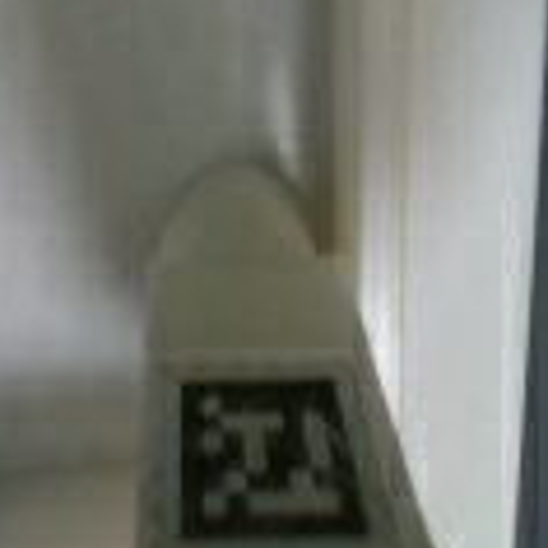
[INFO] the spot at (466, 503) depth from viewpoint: 13.5 cm
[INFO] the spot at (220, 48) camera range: 13.3 cm
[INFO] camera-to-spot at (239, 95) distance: 13.6 cm
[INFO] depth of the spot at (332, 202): 14.0 cm
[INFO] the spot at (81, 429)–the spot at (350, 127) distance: 6.3 cm
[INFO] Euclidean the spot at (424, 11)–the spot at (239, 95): 3.6 cm
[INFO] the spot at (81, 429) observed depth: 14.5 cm
